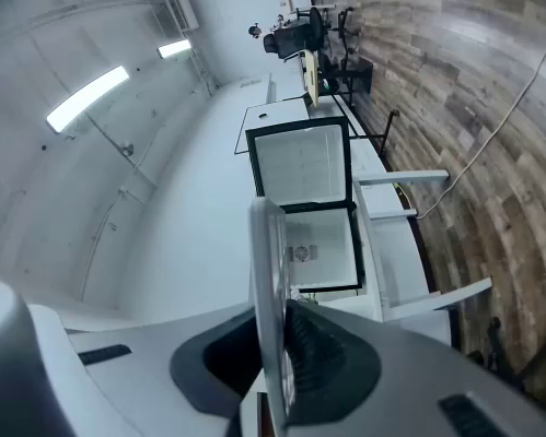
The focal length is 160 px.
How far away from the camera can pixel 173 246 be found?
1466 millimetres

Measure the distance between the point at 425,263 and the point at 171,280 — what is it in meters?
2.123

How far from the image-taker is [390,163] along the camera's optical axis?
149.9 centimetres

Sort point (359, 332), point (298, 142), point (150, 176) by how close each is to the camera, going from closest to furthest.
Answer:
point (359, 332) < point (298, 142) < point (150, 176)

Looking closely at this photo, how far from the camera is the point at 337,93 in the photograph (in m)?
2.075

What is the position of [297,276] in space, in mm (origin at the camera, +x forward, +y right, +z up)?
(913, 138, -337)

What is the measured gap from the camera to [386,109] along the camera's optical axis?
1.312 meters

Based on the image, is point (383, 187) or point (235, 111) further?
point (235, 111)

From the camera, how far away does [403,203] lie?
1263mm

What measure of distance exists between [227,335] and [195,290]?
138.6 centimetres

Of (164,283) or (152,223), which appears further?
(152,223)

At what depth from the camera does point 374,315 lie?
532 mm

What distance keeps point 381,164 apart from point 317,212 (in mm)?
1289

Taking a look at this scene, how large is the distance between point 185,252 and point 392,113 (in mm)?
2274

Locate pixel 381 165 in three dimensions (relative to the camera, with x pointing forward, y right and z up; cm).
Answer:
(152.0, 114.1, 56.9)

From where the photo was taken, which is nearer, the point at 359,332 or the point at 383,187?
the point at 359,332

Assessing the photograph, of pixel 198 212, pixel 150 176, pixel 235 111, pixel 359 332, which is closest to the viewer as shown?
pixel 359 332

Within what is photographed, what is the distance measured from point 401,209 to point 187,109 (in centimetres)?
370.9

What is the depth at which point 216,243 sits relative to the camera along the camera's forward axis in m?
1.366

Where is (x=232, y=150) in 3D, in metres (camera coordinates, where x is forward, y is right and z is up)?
(1.985, -0.513, 0.863)

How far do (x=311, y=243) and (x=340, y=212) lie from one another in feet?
0.889

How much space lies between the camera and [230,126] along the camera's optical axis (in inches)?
91.29

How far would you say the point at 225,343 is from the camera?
62 millimetres
